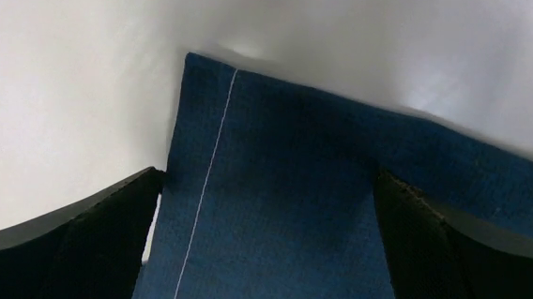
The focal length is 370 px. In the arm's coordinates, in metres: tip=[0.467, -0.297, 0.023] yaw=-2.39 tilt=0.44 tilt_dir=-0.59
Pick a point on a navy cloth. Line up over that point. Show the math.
Navy cloth: at (266, 263)
Going straight down, the gripper lands at: (263, 172)
Gap right in the picture ~ 0.001 m
Gap up in the picture ~ -0.047 m
Picture right, in the arm's axes = (cos(yaw), sin(yaw)) = (cos(-2.39), sin(-2.39)) = (-0.731, -0.683)
Picture up, in the arm's axes = (-sin(yaw), cos(yaw)) = (0.683, -0.731)
Move = gap right * picture right + gap up * picture up = 0.001 * (-0.731, -0.683) + (-0.047) * (0.683, -0.731) = (-0.033, 0.034) m
New position = tip + move = (0.467, -0.297) + (-0.033, 0.034) = (0.434, -0.263) m
Length of the move = sqrt((-0.033)**2 + 0.034**2) = 0.047 m
Lined up already (within 0.02 m)? 0.047 >= 0.02, so no
